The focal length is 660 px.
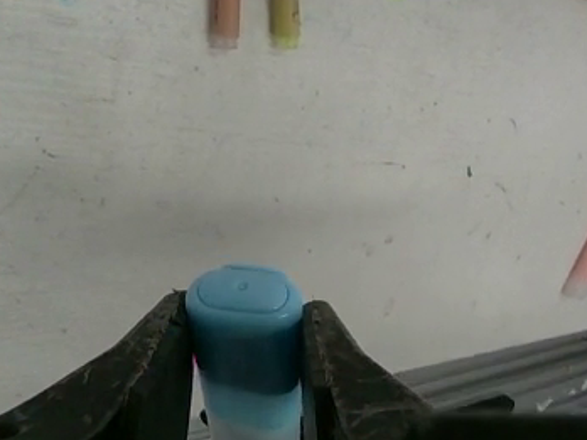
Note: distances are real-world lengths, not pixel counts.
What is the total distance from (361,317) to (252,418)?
10.94 inches

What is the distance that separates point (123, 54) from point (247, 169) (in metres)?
0.085

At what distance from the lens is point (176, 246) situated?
32.2 centimetres

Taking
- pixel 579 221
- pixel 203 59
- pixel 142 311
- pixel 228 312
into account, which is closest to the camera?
pixel 228 312

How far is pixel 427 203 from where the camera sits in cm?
41.5

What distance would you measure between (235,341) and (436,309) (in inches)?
13.77

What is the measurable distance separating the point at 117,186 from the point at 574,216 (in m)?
0.373

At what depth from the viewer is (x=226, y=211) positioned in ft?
1.091

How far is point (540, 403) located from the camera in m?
0.599

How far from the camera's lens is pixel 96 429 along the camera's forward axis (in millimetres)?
73

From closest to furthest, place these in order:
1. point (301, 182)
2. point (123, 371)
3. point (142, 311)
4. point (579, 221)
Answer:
1. point (123, 371)
2. point (142, 311)
3. point (301, 182)
4. point (579, 221)

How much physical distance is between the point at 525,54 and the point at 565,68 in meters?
0.047

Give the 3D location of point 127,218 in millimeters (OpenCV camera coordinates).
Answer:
(-76, -1, 302)

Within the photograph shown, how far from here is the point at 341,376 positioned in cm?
9.6

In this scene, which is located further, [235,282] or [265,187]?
[265,187]

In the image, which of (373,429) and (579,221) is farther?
(579,221)

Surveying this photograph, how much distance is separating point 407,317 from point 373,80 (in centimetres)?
17.1

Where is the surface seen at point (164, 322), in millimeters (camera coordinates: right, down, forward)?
(-24, 19, 122)

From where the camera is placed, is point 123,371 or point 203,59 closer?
point 123,371

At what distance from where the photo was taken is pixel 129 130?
11.32 inches

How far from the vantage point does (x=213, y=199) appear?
32.5cm

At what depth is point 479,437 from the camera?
0.034 m

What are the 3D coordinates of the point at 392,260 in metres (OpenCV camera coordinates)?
(0.061, 0.026, 0.416)
